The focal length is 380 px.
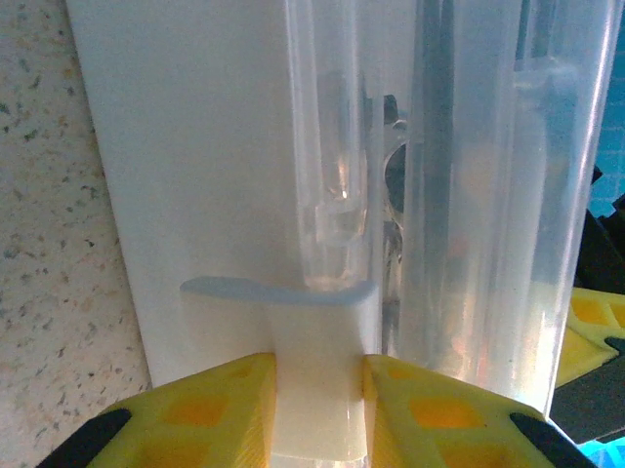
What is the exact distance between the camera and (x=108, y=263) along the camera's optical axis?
12.1 centimetres

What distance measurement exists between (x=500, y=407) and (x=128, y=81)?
120 mm

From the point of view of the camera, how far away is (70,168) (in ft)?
0.351

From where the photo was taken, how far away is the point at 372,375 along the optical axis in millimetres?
77

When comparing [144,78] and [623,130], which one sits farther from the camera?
[623,130]

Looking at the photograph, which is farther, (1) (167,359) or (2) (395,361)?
(1) (167,359)

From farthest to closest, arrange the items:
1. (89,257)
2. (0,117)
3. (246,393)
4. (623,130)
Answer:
(623,130), (89,257), (0,117), (246,393)

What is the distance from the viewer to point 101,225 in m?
0.118

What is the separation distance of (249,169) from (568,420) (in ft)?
0.446

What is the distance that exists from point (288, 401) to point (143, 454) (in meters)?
0.048

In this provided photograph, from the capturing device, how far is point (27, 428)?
0.332 ft

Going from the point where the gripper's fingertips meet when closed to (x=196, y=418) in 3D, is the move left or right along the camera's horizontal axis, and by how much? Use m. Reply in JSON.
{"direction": "left", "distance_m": 0.022}

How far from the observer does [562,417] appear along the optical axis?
12.9 centimetres

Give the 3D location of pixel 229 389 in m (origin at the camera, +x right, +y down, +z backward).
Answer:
(-0.015, 0.029, -0.071)

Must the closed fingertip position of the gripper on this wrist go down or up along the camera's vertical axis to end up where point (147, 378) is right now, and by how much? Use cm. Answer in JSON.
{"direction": "down", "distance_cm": 2.0}

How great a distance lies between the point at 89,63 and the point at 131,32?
15 mm

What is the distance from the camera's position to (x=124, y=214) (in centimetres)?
12.0

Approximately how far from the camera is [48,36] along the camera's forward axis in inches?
3.89

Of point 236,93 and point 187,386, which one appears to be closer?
point 187,386

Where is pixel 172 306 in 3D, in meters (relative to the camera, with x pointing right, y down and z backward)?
(-0.047, 0.025, -0.127)

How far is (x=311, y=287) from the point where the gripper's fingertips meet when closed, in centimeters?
2.5

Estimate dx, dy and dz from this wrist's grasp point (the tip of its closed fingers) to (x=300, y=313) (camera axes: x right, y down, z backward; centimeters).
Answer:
(-0.4, -1.5, 0.0)

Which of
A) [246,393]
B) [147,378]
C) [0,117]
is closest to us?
[246,393]

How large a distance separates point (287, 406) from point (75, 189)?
8.6 centimetres

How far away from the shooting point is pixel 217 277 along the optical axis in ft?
0.376

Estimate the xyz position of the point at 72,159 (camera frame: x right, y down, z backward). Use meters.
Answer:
(-0.068, -0.021, -0.108)

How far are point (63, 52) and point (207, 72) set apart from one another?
0.040 meters
